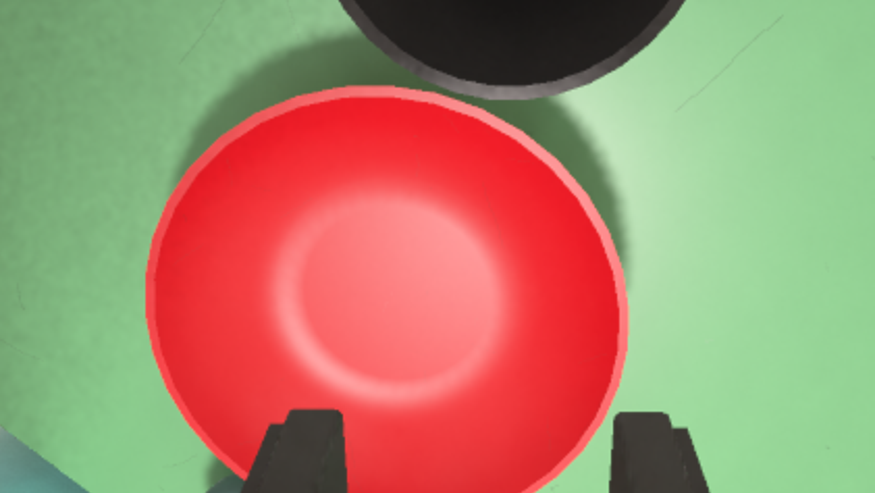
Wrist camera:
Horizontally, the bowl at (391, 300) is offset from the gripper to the left.
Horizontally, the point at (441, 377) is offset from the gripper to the left.
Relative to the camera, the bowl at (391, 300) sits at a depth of 13.5 inches.
